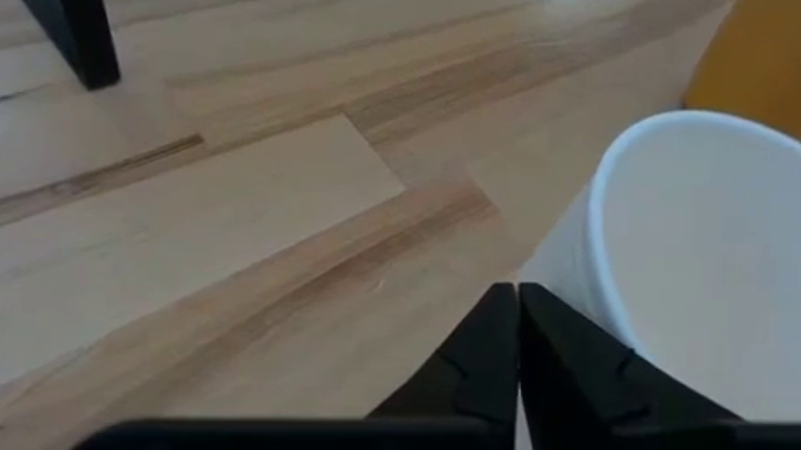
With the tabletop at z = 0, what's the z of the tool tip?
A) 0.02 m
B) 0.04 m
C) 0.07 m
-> C) 0.07 m
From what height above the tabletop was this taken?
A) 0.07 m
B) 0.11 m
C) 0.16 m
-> C) 0.16 m
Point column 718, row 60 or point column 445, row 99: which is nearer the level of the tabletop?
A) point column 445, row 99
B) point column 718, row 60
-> A) point column 445, row 99
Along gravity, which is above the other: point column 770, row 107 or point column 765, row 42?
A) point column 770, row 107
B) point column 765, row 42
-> B) point column 765, row 42
